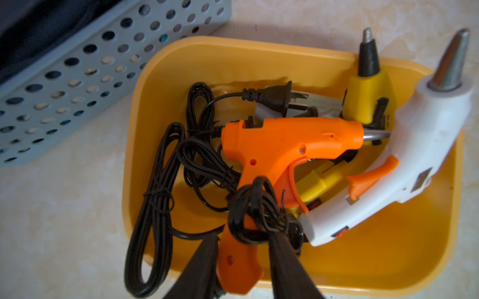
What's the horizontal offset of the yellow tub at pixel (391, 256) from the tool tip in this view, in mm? 132 to the right
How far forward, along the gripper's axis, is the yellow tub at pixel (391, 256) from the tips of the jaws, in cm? 2.9
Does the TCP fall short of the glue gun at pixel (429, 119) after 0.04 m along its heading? no
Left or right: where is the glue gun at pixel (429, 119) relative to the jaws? right
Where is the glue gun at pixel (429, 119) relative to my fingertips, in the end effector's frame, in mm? 97 to the right; 61 up; 21 forward
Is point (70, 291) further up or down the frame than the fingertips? down
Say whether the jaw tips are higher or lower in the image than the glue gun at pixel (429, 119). lower
